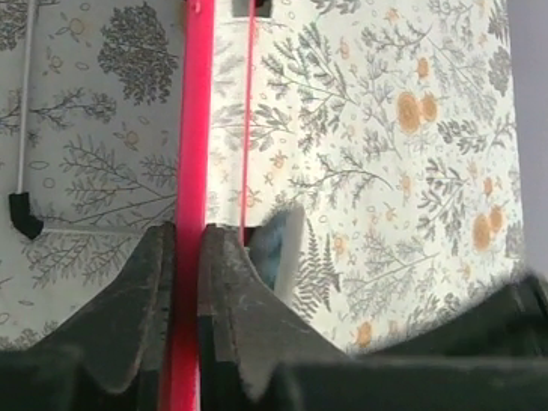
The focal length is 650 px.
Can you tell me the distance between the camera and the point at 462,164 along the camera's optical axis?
694 mm

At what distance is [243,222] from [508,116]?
18.05 inches

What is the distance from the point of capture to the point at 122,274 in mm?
107

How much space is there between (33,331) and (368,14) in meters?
0.395

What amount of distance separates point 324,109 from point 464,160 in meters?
0.238

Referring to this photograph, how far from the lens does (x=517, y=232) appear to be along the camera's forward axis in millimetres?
792

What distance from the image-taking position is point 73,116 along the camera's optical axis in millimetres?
351

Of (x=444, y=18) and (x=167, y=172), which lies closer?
(x=167, y=172)

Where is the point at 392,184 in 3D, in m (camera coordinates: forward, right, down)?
(0.595, 0.104, -0.020)

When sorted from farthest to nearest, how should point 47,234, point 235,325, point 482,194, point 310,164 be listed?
1. point 482,194
2. point 310,164
3. point 47,234
4. point 235,325

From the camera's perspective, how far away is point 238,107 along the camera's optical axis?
17.61 inches

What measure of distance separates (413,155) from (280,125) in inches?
7.43

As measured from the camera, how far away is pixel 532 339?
0.774 ft

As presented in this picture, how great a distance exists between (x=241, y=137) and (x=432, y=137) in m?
0.267

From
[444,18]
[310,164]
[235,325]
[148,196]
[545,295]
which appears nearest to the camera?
[235,325]

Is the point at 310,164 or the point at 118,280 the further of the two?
the point at 310,164

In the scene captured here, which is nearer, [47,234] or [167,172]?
[47,234]

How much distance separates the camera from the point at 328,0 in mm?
530

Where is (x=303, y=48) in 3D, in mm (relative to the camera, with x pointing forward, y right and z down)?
(504, 22, -123)

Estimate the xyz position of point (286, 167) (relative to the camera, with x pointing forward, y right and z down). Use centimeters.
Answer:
(48.7, 0.8, -2.9)

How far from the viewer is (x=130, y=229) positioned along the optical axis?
37.9 cm

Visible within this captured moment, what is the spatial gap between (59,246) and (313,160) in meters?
0.230

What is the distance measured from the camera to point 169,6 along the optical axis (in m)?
0.404
